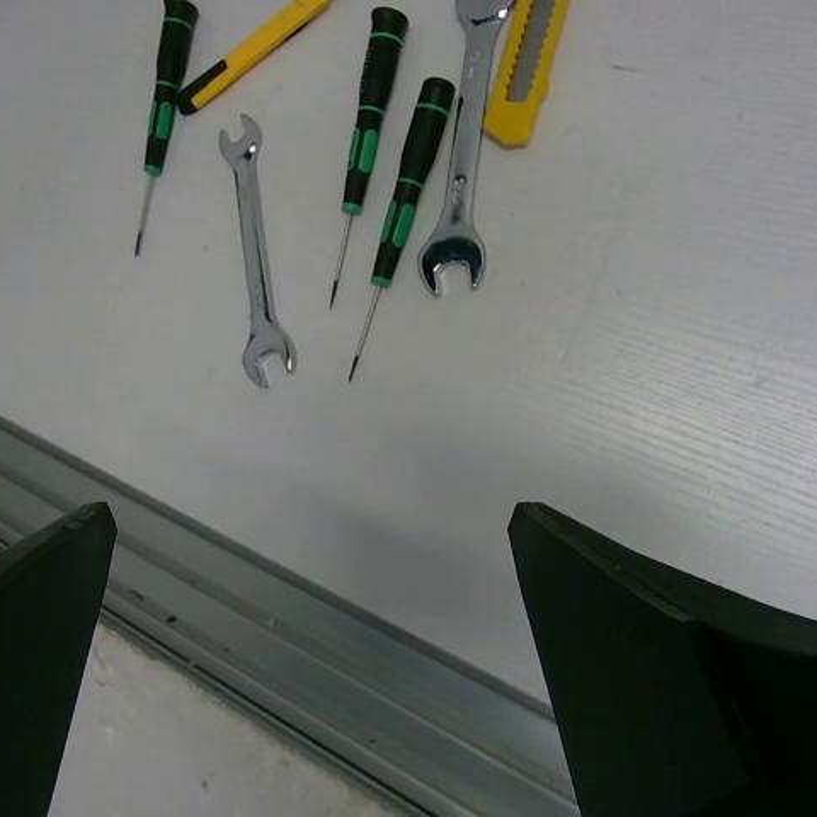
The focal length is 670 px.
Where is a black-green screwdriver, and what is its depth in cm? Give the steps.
Location: (436, 94)
Edge pixels: (349, 380), (442, 79)
Size in the image = √((442 − 349)² + (380 − 79)²) = 315 px
Physical size ≈ 14.9 cm
Depth = focal length × physical size ÷ size in the image = 670 × 14.9 ÷ 315 = 31.7 cm
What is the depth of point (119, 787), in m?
0.379
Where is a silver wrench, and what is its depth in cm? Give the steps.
Location: (269, 339)
Edge pixels: (243, 114), (269, 355)
Size in the image = √((269 − 243)² + (355 − 114)²) = 242 px
Physical size ≈ 13.7 cm
Depth = focal length × physical size ÷ size in the image = 670 × 13.7 ÷ 242 = 37.9 cm
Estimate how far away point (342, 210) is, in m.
0.339
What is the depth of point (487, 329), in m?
0.310
